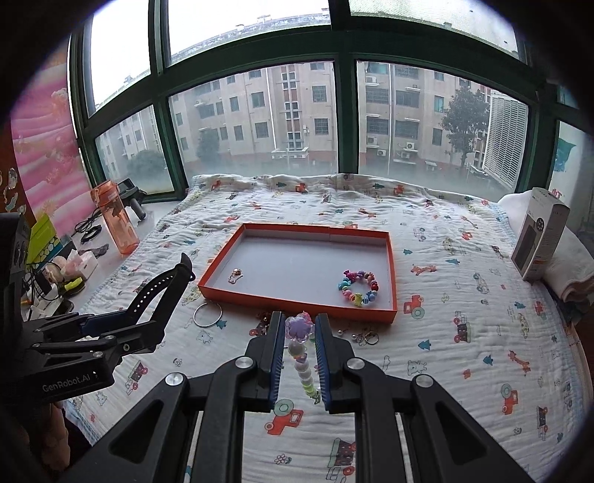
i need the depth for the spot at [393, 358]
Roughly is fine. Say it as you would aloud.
Two hundred thirty-nine millimetres.

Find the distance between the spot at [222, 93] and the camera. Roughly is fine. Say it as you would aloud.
Five hundred seventy-three millimetres.

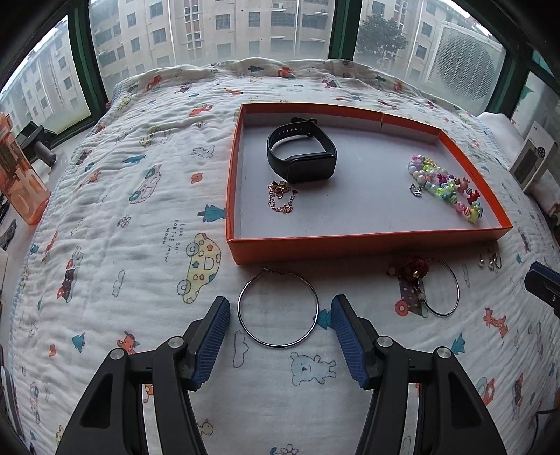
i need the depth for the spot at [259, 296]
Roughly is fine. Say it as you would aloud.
One hundred twenty-nine millimetres.

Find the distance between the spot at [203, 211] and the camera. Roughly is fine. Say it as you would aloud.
One hundred sixty-three millimetres.

